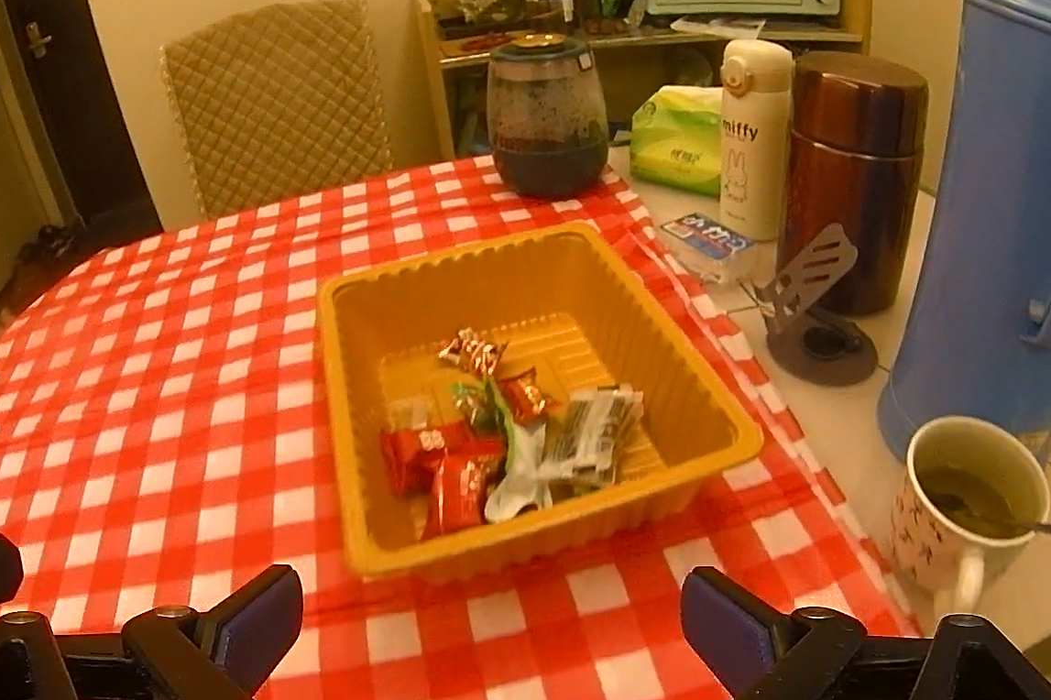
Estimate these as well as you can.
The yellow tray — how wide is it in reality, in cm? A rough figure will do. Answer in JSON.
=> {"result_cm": 21}
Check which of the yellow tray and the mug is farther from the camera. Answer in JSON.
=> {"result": "yellow tray"}
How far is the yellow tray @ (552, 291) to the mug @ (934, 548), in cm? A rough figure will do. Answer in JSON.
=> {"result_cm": 34}
